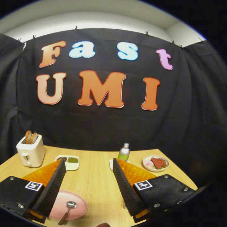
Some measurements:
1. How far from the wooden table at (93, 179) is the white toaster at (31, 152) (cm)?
35.2 cm
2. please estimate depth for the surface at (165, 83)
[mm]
791 mm
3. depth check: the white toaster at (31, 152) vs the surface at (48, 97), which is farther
the surface at (48, 97)
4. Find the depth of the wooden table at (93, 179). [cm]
40.3 cm
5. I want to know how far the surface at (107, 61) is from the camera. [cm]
71.7 cm
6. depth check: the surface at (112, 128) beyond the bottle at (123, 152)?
yes
